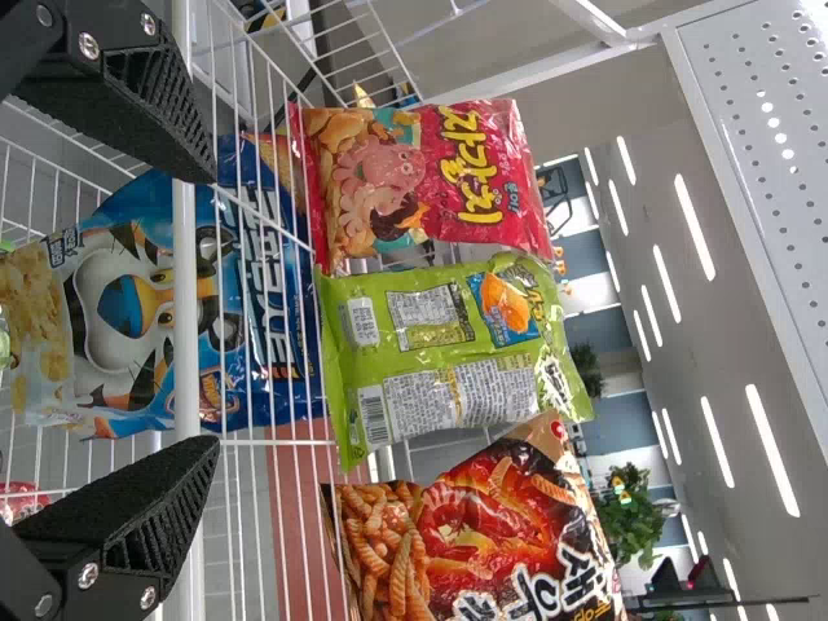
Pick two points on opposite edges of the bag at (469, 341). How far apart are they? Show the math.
Real span ≈ 21.5 cm
Opposite edges: (324, 371), (561, 323)
Span in pixels = √((561 − 324)² + (371 − 323)²) = 242 px
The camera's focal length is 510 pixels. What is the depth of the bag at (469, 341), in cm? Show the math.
Depth = focal length × real span ÷ span in pixels = 510 × 21.5 ÷ 242 = 45.3 cm
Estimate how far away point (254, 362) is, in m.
0.433
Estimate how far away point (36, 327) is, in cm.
43.0
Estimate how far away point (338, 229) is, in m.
0.436
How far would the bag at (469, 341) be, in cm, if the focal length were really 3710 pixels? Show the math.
Depth = focal length × real span ÷ span in pixels = 3710 × 21.5 ÷ 242 = 329.6 cm
